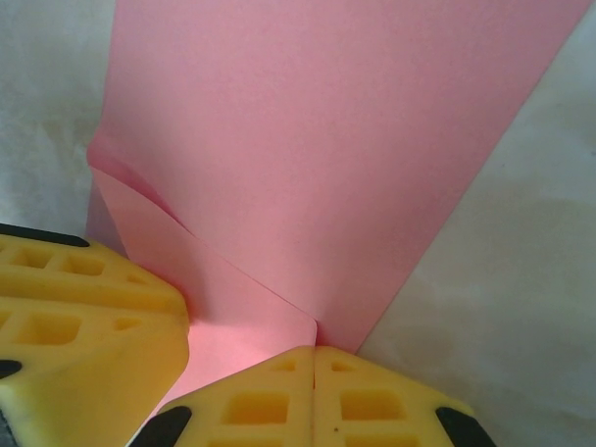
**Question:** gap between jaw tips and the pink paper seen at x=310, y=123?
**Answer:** I'd put it at 57 millimeters.

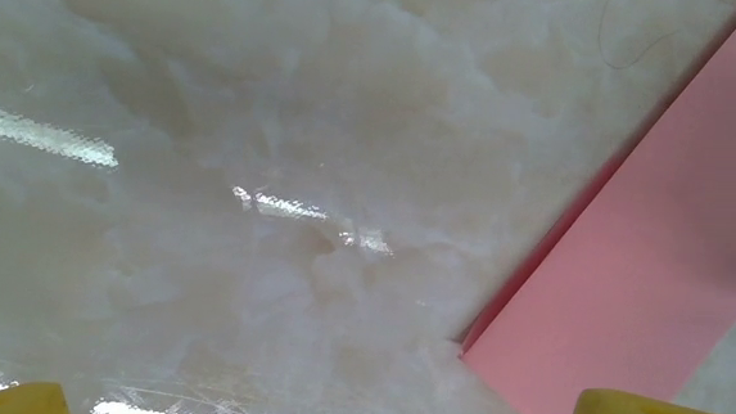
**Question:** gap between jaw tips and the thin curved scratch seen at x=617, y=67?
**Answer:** I'd put it at 166 millimeters.

